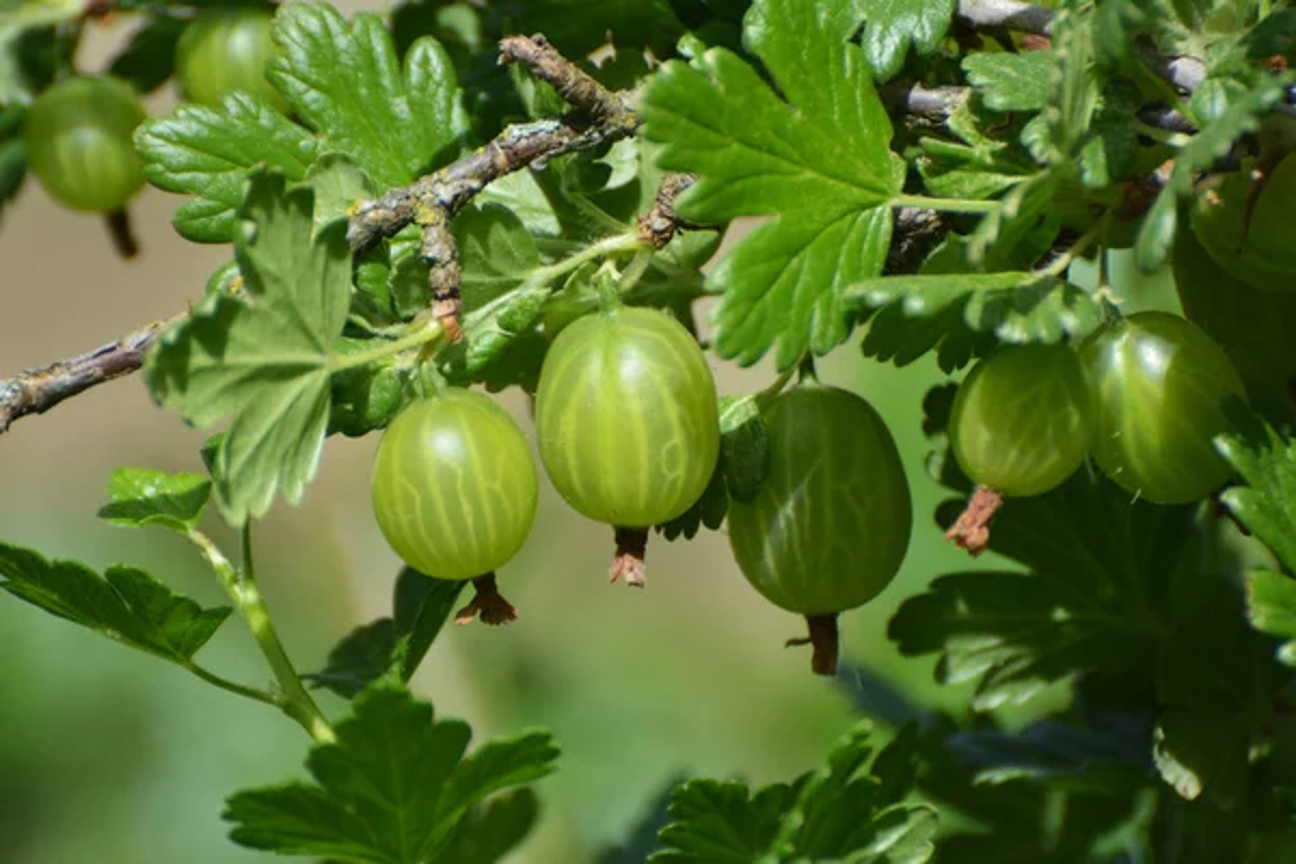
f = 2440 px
Query: Tell me the distance between the camera and the gooseberry cluster @ (x=646, y=471). A rough figure will do.
Result: about 8 inches
Query: Does the thin twig @ (x=493, y=167) sit beyond the 11 inches mark from the camera?
Result: no
Query: Depth of the brown stem @ (x=567, y=78) from the viewer? A rough figure will do.
Result: about 8 inches
Query: Estimate the camera's range to the green leaf @ (x=262, y=351). A rough figure will do.
Result: about 8 inches
Query: What's the distance to the point at (x=288, y=446) from the camera position? A rough figure will do.
Result: about 8 inches
Query: How long would a straight line from the point at (x=1167, y=655) to the thin twig @ (x=493, y=167) be? A rough figure will do.
Result: about 4 inches
